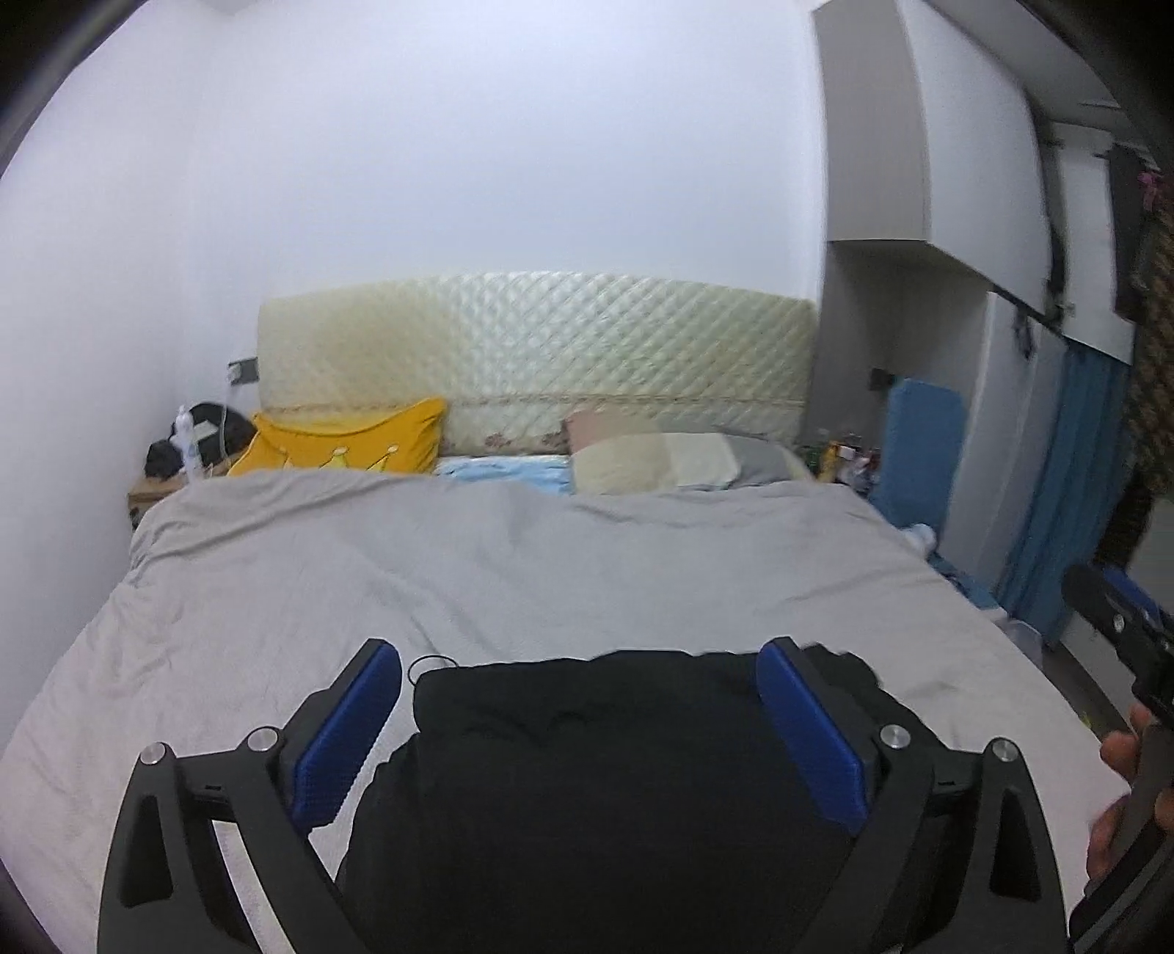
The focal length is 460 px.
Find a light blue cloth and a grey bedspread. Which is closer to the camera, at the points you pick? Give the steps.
Light blue cloth: at (505, 465), depth ≈ 114.2 cm
Grey bedspread: at (514, 572), depth ≈ 73.3 cm
Compare the depths: 73.3 < 114.2
Answer: grey bedspread
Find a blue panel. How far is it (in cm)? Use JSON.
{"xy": [921, 448], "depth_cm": 95.6}
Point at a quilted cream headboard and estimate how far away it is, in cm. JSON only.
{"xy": [536, 368], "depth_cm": 119.7}
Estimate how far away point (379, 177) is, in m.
0.947
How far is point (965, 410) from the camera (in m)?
0.930
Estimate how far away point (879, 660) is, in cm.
53.7
